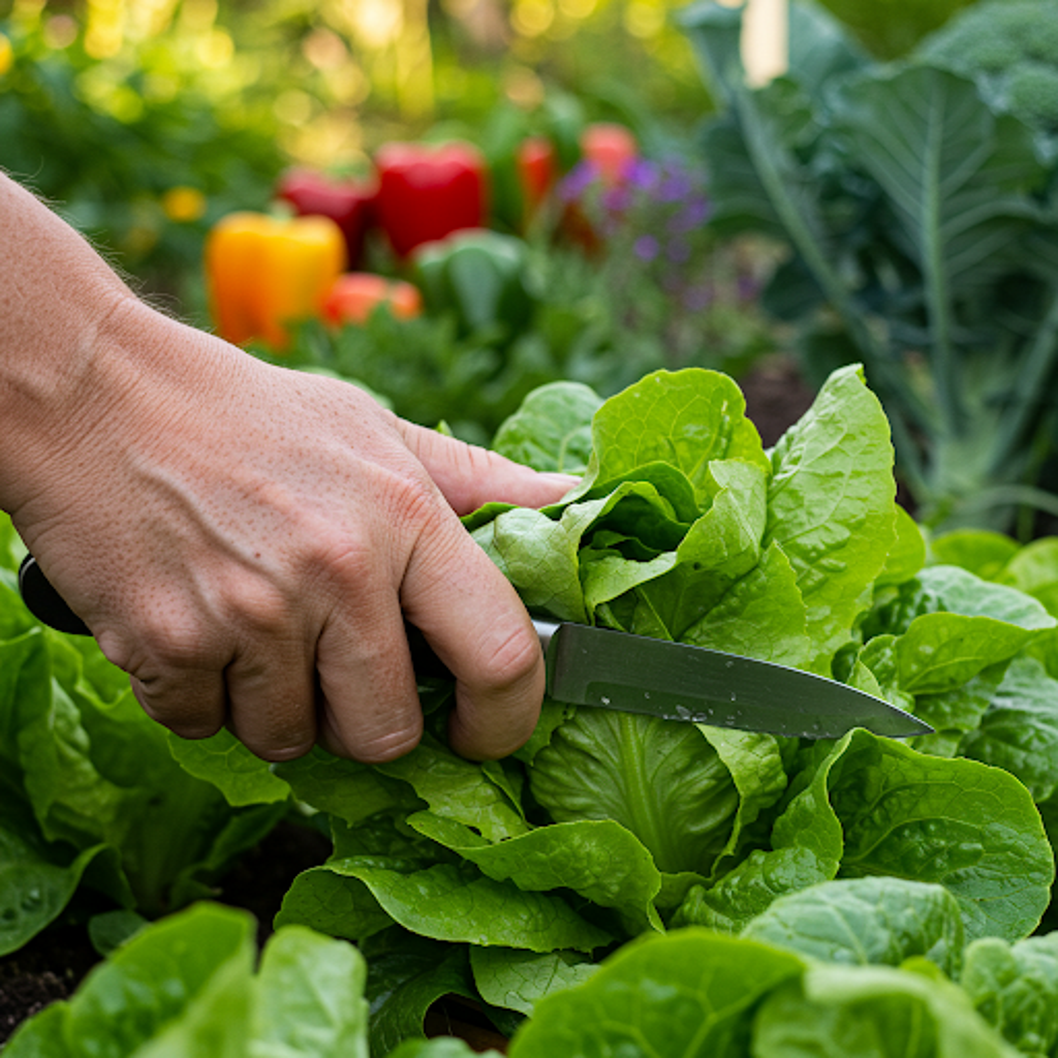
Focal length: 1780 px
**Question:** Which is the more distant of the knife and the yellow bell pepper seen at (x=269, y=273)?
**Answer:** The yellow bell pepper.

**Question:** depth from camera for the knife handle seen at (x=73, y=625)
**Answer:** 45.9 centimeters.

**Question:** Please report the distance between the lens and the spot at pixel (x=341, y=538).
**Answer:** 42.5 centimeters.

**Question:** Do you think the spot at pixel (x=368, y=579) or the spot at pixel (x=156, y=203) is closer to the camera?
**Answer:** The spot at pixel (x=368, y=579).

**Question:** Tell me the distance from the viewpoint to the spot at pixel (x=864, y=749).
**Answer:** 45.1 centimeters.

